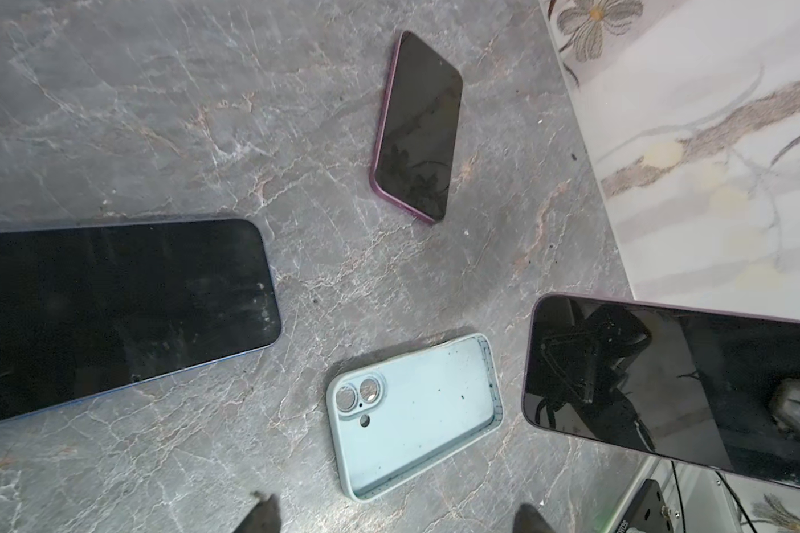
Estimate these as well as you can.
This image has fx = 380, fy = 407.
(1) Would pushing the purple phone at pixel 695,390 to the left, as seen from the camera, move it toward the blue-edged phone at pixel 62,324?
Solution: yes
(2) From the camera's view, which side of the gripper is the blue-edged phone at pixel 62,324 on, left or right?
Solution: left
